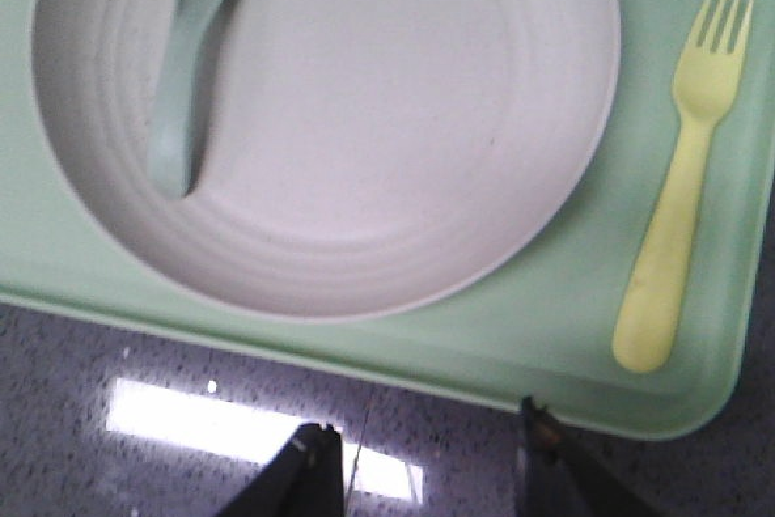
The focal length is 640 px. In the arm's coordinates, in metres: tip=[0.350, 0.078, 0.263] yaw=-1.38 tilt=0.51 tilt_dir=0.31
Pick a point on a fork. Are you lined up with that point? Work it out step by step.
Fork: at (708, 72)
Where the gripper would land: (454, 421)
Gap right in the image: about 0.107 m
Gap up in the image: about 0.137 m
Image right, in the arm's axes = (cos(yaw), sin(yaw)) = (cos(-1.38), sin(-1.38)) = (0.190, -0.982)
Image up, in the arm's axes = (-sin(yaw), cos(yaw)) = (0.982, 0.190)
Move = gap right * image right + gap up * image up = 0.107 * (0.190, -0.982) + 0.137 * (0.982, 0.190) = (0.155, -0.079) m
New position = tip + move = (0.350, 0.078) + (0.155, -0.079) = (0.505, -0.001) m
Length of the move = sqrt(0.155^2 + (-0.079)^2) = 0.174 m
Lined up (within 0.02 m)? 0.174 >= 0.02, so no
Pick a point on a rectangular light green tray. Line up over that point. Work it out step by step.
Rectangular light green tray: at (528, 331)
Where the gripper would land: (454, 421)
Gap right in the image: about 0.031 m
Gap up in the image: about 0.035 m
Image right, in the arm's axes = (cos(yaw), sin(yaw)) = (cos(-1.38), sin(-1.38)) = (0.190, -0.982)
Image up, in the arm's axes = (-sin(yaw), cos(yaw)) = (0.982, 0.190)
Move = gap right * image right + gap up * image up = 0.031 * (0.190, -0.982) + 0.035 * (0.982, 0.190) = (0.040, -0.024) m
New position = tip + move = (0.350, 0.078) + (0.040, -0.024) = (0.390, 0.054) m
Length of the move = sqrt(0.040^2 + (-0.024)^2) = 0.047 m
Lined up to begin with (within 0.02 m)? 0.047 >= 0.02, so no
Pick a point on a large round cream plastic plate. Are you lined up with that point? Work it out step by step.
Large round cream plastic plate: at (399, 134)
Where the gripper would land: (454, 421)
Gap right in the image: about -0.019 m
Gap up in the image: about 0.119 m
Image right, in the arm's axes = (cos(yaw), sin(yaw)) = (cos(-1.38), sin(-1.38)) = (0.190, -0.982)
Image up, in the arm's axes = (-sin(yaw), cos(yaw)) = (0.982, 0.190)
Move = gap right * image right + gap up * image up = -0.019 * (0.190, -0.982) + 0.119 * (0.982, 0.190) = (0.113, 0.041) m
New position = tip + move = (0.350, 0.078) + (0.113, 0.041) = (0.463, 0.119) m
Length of the move = sqrt(0.113^2 + 0.041^2) = 0.120 m
Lined up (within 0.02 m)? 0.120 >= 0.02, so no
